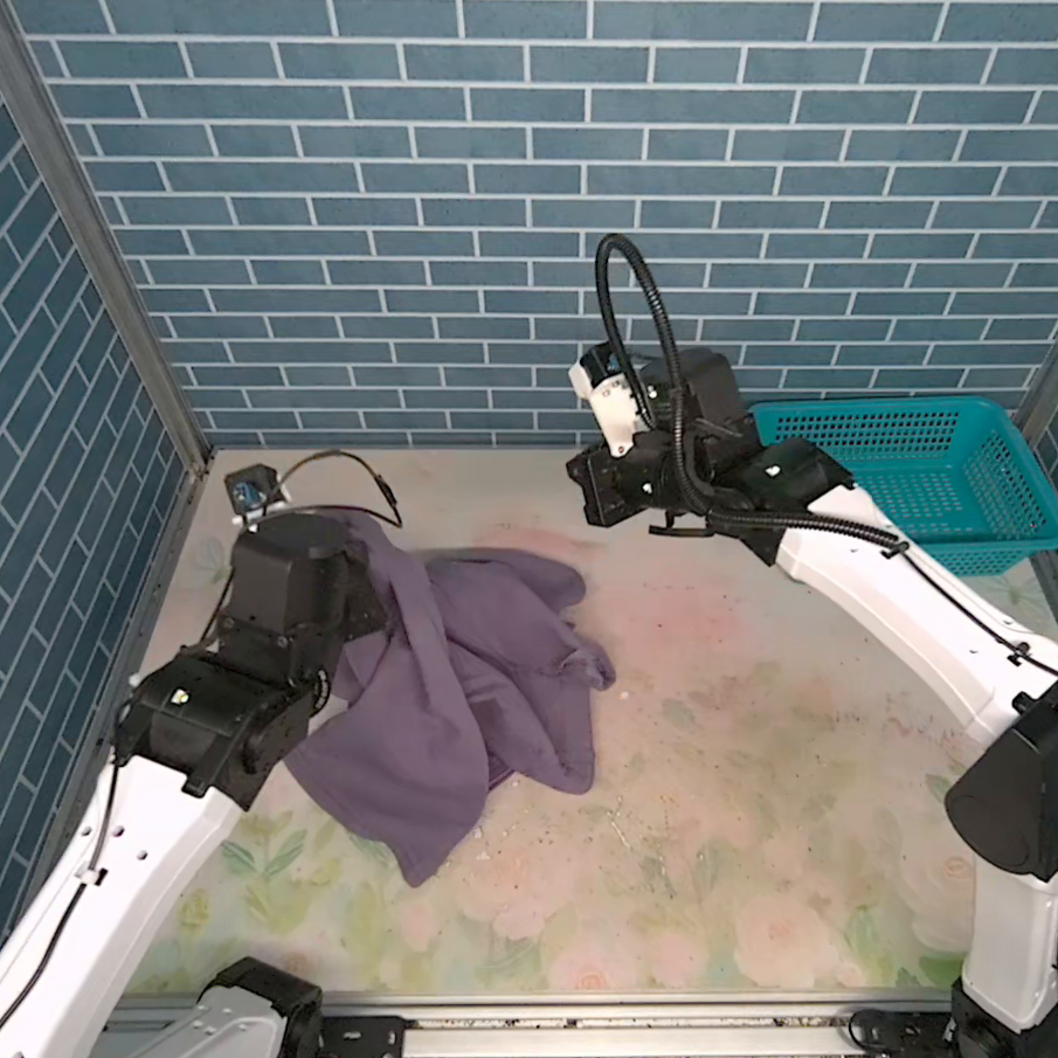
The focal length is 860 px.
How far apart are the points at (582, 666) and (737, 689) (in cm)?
20.1
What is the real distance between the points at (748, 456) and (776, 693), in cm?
45.0
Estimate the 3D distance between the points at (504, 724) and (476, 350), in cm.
51.5
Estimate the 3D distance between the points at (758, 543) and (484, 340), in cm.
65.0
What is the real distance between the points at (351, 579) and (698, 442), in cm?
27.4
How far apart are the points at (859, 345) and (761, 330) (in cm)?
13.9
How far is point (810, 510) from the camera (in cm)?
57.2
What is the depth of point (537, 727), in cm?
88.0
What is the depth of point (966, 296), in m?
1.074
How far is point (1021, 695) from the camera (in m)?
0.491
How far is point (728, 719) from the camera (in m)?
0.970
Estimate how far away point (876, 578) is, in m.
0.549
